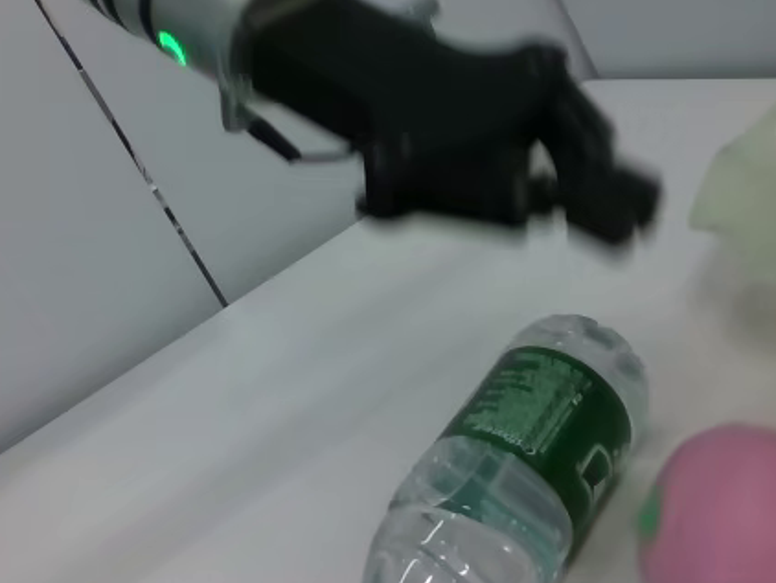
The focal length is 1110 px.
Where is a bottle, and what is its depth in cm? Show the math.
Pixel: (502, 499)
Endpoints: (431, 450), (583, 537)
Apparent size = sqrt((583 - 431)**2 + (537 - 450)**2) = 175 px
Physical size ~ 5.9 cm
Depth = focal length * physical size / apparent size = 1110 * 5.9 / 175 = 37.4 cm
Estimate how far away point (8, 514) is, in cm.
70.9
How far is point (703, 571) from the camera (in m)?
0.311
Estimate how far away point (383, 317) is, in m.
0.693
